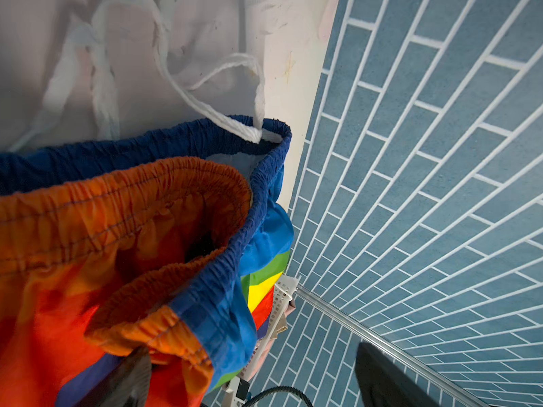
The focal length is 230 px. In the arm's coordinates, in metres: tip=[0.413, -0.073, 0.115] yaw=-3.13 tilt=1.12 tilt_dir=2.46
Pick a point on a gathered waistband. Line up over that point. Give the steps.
Gathered waistband: pixel (93, 212)
Spot straight below the gripper: (83, 226)
Gap right in the image ≈ 0.005 m
Gap up in the image ≈ 0.034 m
Image right, in the arm's axes = (cos(yaw), sin(yaw)) = (cos(-3.13), sin(-3.13)) = (-1.000, -0.012)
Image up, in the arm's axes = (-sin(yaw), cos(yaw)) = (0.012, -1.000)
Move = gap right × image right + gap up × image up = 0.005 × (-1.000, -0.012) + 0.034 × (0.012, -1.000) = (-0.005, -0.034) m
New position = tip + move = (0.413, -0.073) + (-0.005, -0.034) = (0.408, -0.107) m
Length of the move = √((-0.005)² + (-0.034)²) = 0.034 m
Lined up before the move (within 0.02 m)? 0.034 ≥ 0.02, so no
